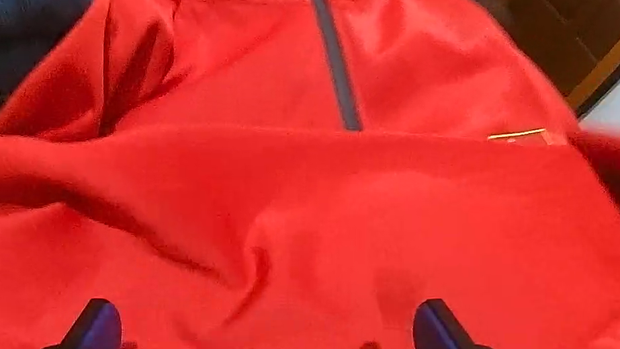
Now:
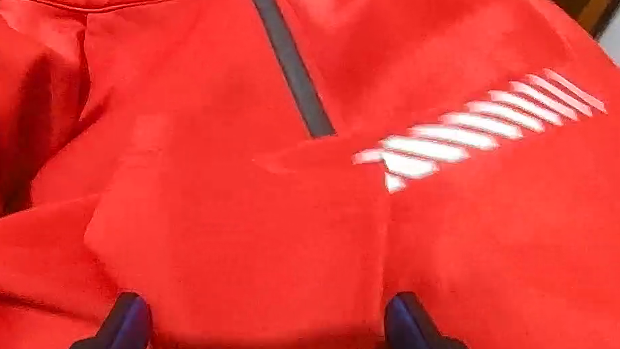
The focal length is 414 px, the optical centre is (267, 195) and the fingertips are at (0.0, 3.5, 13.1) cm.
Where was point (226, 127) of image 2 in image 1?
[283, 120]
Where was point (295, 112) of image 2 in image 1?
[339, 120]
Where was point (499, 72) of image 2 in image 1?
[496, 124]
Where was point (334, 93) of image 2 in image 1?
[370, 112]
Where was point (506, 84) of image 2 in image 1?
[499, 132]
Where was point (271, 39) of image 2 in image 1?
[329, 59]
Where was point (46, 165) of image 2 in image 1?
[128, 112]
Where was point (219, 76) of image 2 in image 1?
[284, 78]
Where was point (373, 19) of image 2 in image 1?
[408, 61]
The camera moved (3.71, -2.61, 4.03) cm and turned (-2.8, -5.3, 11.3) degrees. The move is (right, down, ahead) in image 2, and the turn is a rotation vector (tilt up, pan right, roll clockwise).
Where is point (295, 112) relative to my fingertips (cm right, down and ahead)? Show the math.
In image 1: (339, 120)
Lens distortion: small
With the camera's turn undone = (339, 120) rotated by (2.8, 5.3, -11.3) degrees = (361, 80)
Disparity in x = 361 − 295 = 66 px
Pixels from centre = 361 − 267 = 94 px
Depth = (focal length × move right − pixels from centre × move ahead) / disparity = (414 × 3.71 − 94 × 4.03) / 66 = (1535.94 − 378.82) / 66 = 1157.12 / 66 = 17.5 cm
Right of the camera = (x − centre x) × depth / focal length = (295 − 267) × 17.5 / 414 = 1.2 cm
Down from the camera = (y − centre y) × depth / focal length = (112 − 195) × 17.5 / 414 = -3.5 cm
From the fingertips = (right, down, depth) − fingertips = (1.2, -3.5, 17.5) − (0.0, 3.5, 13.1) = (1.2, -7.0, 4.4) cm
Would closing now pinch that exact spot? no
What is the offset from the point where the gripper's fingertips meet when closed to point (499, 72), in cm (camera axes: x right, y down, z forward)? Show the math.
In image 1: (496, 124)
Lens distortion: large, but it mostly cancels out here
With the camera's turn undone = (496, 124) rotated by (2.8, 5.3, -11.3) degrees = (530, 48)
Disparity in x = 530 − 499 = 31 px
Pixels from centre = 530 − 267 = 263 px
Depth = (focal length × move right − pixels from centre × move ahead) / disparity = (414 × 3.71 − 263 × 4.03) / 31 = (1535.94 − 1059.89) / 31 = 476.05 / 31 = 15.4 cm
Right of the camera ≈ 10.1 cm
Down from the camera ≈ -5.4 cm
From the fingertips = (right, down, depth) − fingertips = (10.1, -5.4, 15.4) − (0.0, 3.5, 13.1) = (10.1, -8.9, 2.3) cm
Would closing now pinch that exact spot? no
